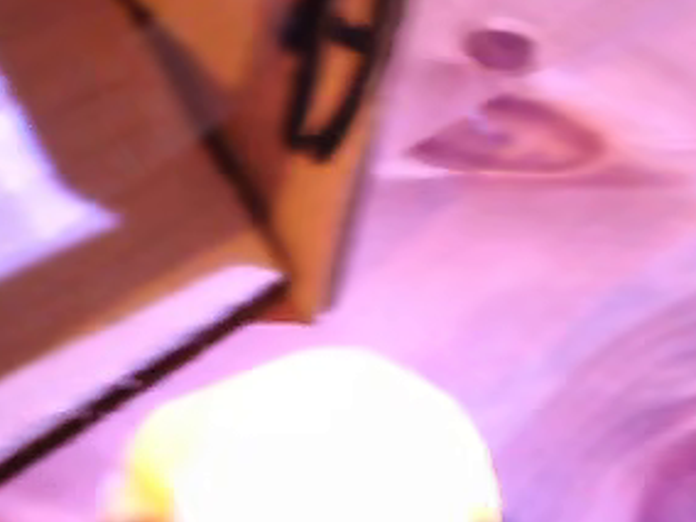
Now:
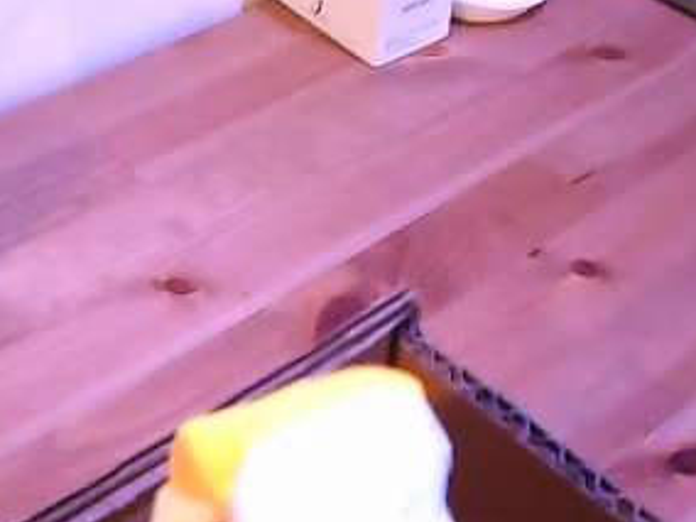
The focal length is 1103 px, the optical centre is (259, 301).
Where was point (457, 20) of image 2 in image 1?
out of view
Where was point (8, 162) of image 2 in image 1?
out of view
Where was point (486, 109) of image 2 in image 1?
out of view
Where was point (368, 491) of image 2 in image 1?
moved
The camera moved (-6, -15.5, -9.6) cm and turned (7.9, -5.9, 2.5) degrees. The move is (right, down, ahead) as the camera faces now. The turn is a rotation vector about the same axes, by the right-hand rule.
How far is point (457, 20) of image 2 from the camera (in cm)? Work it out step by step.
Match in image 1: out of view, so can't triangulate
Depth ≈ 59.9 cm
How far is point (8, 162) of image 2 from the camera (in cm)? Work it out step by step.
Match in image 1: out of view, so can't triangulate
Depth ≈ 51.3 cm
